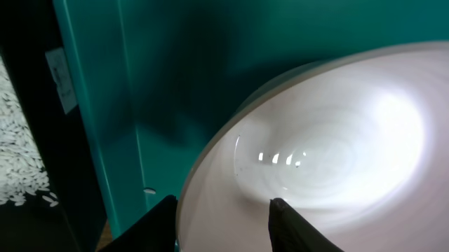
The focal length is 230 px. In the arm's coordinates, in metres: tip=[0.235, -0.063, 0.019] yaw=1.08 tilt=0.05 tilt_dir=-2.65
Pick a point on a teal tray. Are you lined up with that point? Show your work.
Teal tray: at (172, 58)
Going straight down, the gripper lands at: (224, 182)
Offset right in the picture: about -0.023 m
Offset up in the picture: about 0.056 m
Picture right, in the arm's axes = (cos(yaw), sin(yaw)) = (cos(1.08), sin(1.08)) = (0.471, 0.882)
Picture up, in the arm's axes = (-sin(yaw), cos(yaw)) = (-0.882, 0.471)
Move = offset right * picture right + offset up * picture up = -0.023 * (0.471, 0.882) + 0.056 * (-0.882, 0.471) = (-0.060, 0.006) m
Goal = tip + move = (0.235, -0.063) + (-0.060, 0.006) = (0.175, -0.057) m
Length of the move = sqrt((-0.060)^2 + 0.006^2) = 0.060 m
Lined up (within 0.02 m)? 0.060 >= 0.02, so no
